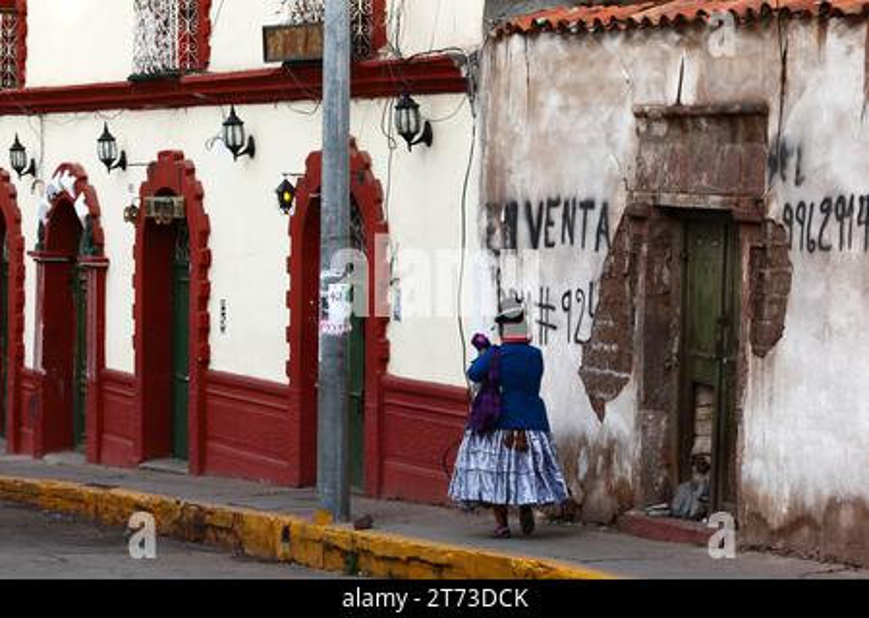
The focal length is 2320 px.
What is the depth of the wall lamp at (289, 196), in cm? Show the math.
Edges: (293, 173), (283, 214)
Actual span ≈ 36.2 cm
Span in pixels = sqrt((293 - 283)^2 + (214 - 173)^2) = 42 px
Depth = focal length * actual span / span in pixels = 2320 * 36.2 / 42 = 1999.6 cm
